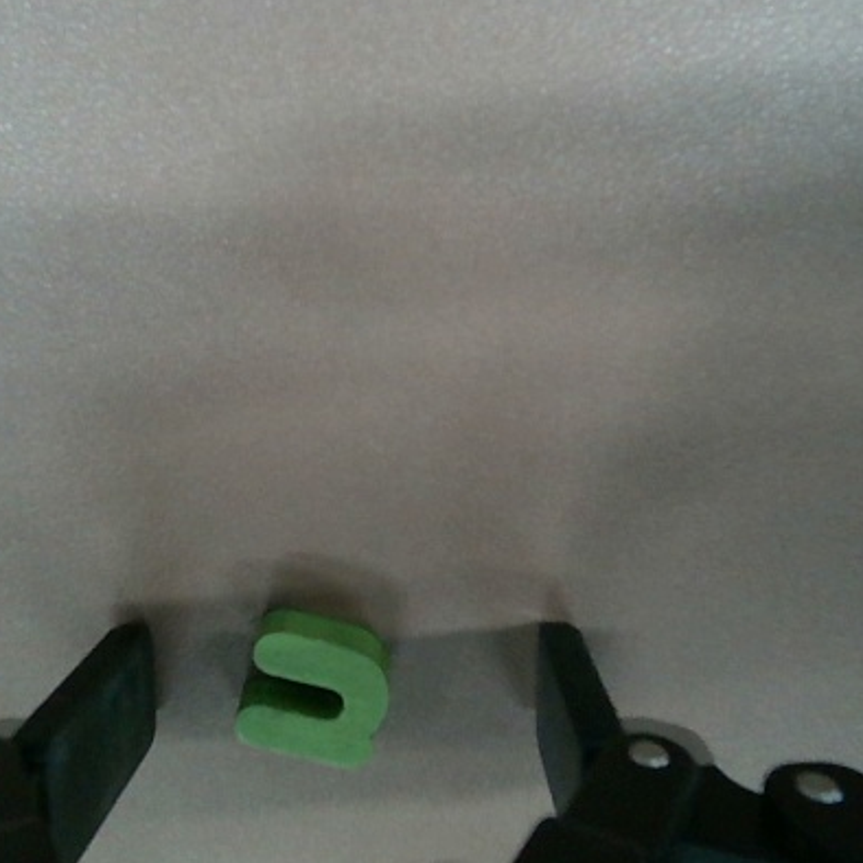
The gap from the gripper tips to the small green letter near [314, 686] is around 1.5 cm.
